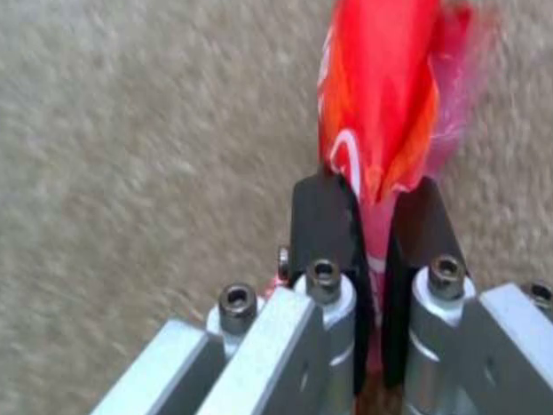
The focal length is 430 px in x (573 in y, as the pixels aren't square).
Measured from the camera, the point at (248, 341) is 0.076 m away.
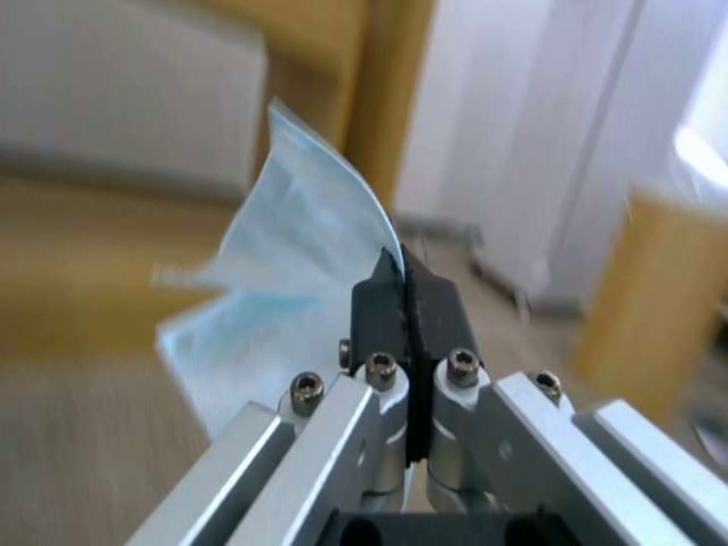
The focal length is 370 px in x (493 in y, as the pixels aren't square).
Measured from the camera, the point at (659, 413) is 0.868 m away.
